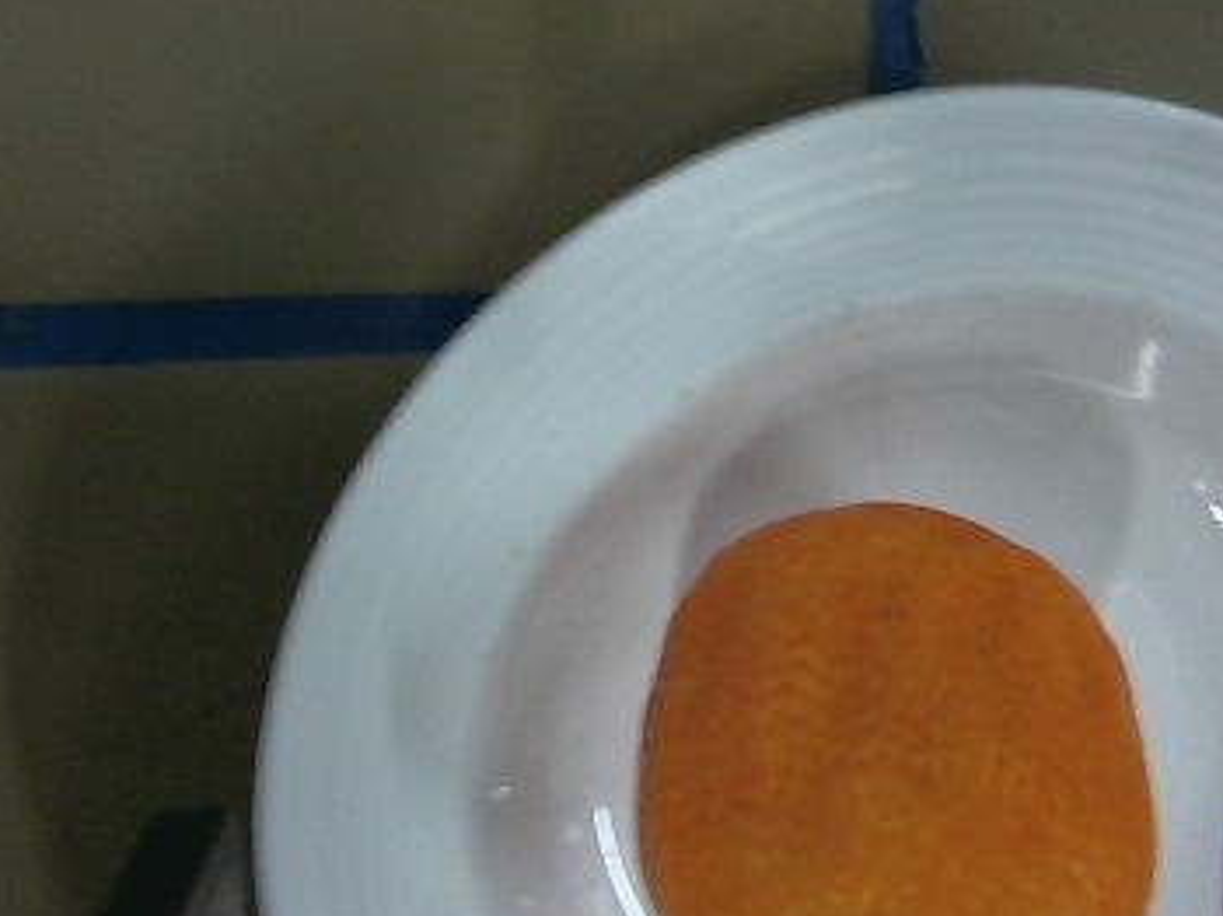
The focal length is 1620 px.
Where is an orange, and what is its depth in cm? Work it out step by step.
Location: (899, 837)
Edges: (641, 783), (1147, 783)
Span in the image = 1147 - 641 = 506 px
Real span ≈ 6.6 cm
Distance = focal length · real span / span in the image = 1620 · 6.6 / 506 = 21.1 cm
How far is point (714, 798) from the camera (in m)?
0.206
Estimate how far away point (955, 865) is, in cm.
19.8
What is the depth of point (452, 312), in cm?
25.9
